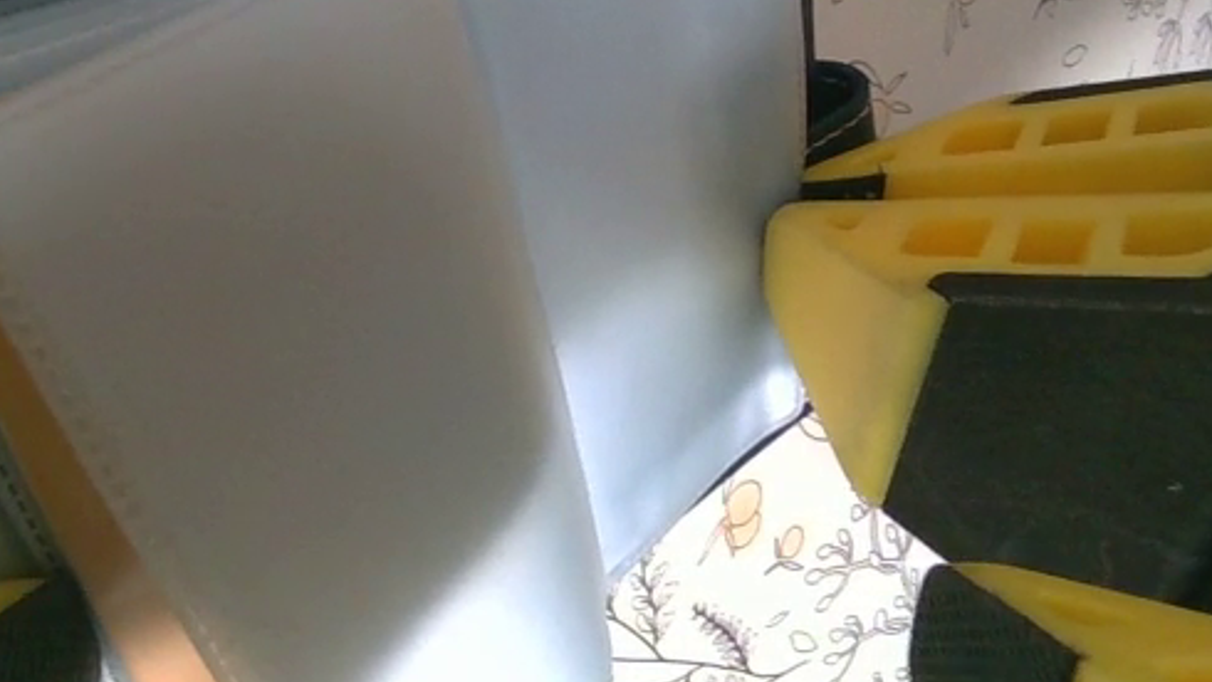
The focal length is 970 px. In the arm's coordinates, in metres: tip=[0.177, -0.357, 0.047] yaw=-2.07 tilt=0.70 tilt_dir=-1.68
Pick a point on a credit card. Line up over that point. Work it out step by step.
Credit card: at (144, 633)
Going straight down, the gripper lands at: (397, 544)
Offset right in the picture ≈ -0.027 m
Offset up in the picture ≈ -0.002 m
Picture right, in the arm's axes = (cos(yaw), sin(yaw)) = (cos(-2.07), sin(-2.07)) = (-0.479, -0.878)
Picture up, in the arm's axes = (-sin(yaw), cos(yaw)) = (0.878, -0.479)
Move = offset right × picture right + offset up × picture up = -0.027 × (-0.479, -0.878) + (-0.002) × (0.878, -0.479) = (0.011, 0.025) m
Goal = tip + move = (0.177, -0.357) + (0.011, 0.025) = (0.188, -0.332) m
Distance to move = √(0.011² + 0.025²) = 0.027 m
Lined up before the move (within 0.02 m)? 0.027 ≥ 0.02, so no
